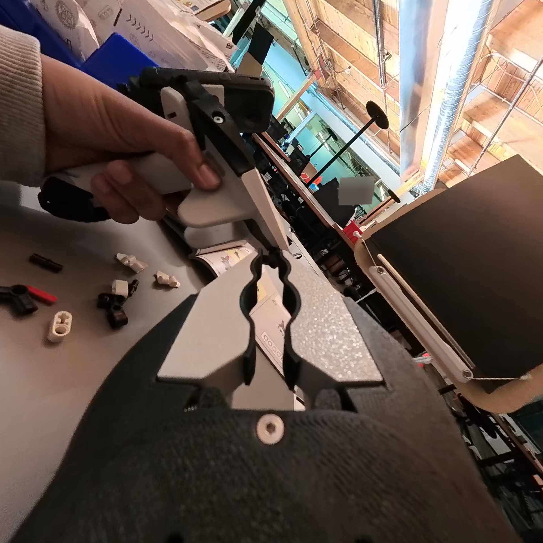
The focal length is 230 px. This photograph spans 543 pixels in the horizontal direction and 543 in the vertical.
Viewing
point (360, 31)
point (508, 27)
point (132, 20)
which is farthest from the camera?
point (360, 31)

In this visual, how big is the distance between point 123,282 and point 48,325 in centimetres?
5.1

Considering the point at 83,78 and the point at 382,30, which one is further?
the point at 382,30

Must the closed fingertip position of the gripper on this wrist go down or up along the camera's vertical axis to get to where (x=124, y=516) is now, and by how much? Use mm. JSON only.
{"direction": "down", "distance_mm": 56}

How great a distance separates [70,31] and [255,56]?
2685 mm

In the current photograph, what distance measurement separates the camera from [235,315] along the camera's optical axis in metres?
0.08

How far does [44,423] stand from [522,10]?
4.37 m

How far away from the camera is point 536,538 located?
142.2cm

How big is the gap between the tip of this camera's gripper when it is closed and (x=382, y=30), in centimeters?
551.1

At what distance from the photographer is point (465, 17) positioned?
202.6cm

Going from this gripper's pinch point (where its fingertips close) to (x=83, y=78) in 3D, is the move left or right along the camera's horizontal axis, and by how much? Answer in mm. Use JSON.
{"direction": "left", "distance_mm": 105}

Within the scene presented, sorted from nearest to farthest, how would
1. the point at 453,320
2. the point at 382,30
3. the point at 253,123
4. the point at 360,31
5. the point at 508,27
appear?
the point at 253,123, the point at 453,320, the point at 508,27, the point at 382,30, the point at 360,31

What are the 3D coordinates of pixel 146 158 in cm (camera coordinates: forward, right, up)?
(15.3, -8.4, 7.6)

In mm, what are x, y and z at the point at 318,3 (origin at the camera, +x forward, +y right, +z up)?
(4894, 1012, 5757)

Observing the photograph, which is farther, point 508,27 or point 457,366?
point 508,27

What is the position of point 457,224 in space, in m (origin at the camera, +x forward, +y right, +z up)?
(0.406, 0.331, 0.084)

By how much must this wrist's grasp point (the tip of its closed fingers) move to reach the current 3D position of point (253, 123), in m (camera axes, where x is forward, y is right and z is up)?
(0.074, -0.018, 0.133)

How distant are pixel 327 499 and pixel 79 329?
0.523 feet

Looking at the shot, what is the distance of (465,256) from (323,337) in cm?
44.3

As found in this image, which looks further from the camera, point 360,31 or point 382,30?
point 360,31

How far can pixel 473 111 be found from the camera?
3460 mm

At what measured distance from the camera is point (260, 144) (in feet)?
6.79

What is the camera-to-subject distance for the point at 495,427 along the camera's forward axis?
3.33m

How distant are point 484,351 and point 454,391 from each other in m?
5.62

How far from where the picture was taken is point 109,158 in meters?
0.15

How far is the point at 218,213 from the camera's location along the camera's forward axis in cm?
14.9

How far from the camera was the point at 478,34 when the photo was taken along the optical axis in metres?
2.08
